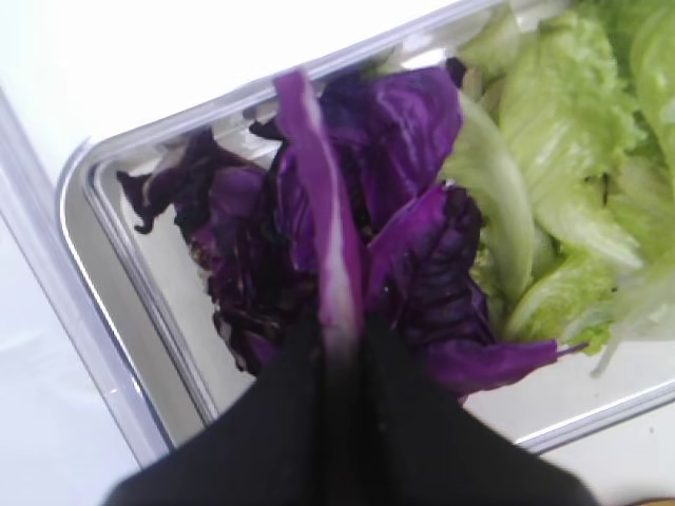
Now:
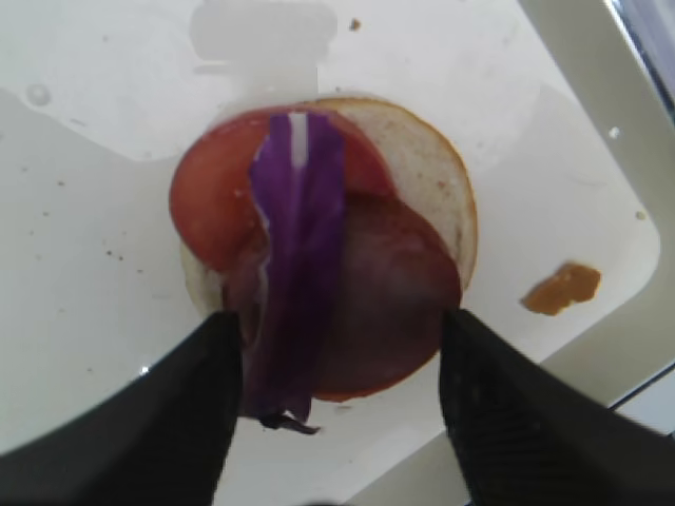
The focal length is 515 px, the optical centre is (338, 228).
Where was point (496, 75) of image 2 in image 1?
out of view
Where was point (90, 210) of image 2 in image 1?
out of view
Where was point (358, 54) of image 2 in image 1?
out of view
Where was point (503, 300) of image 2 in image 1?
out of view
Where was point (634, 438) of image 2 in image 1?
on the gripper
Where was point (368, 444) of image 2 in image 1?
out of view
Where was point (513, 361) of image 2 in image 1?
on the gripper
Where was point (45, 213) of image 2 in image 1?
out of view
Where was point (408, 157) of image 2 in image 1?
out of view
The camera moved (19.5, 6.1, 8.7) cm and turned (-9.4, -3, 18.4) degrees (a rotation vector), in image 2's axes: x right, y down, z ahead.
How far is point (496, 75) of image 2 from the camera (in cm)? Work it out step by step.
Same point in image 1: out of view, so can't triangulate
Depth ≈ 14.8 cm
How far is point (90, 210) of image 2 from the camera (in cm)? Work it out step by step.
Same point in image 1: out of view, so can't triangulate
Depth ≈ 15.0 cm
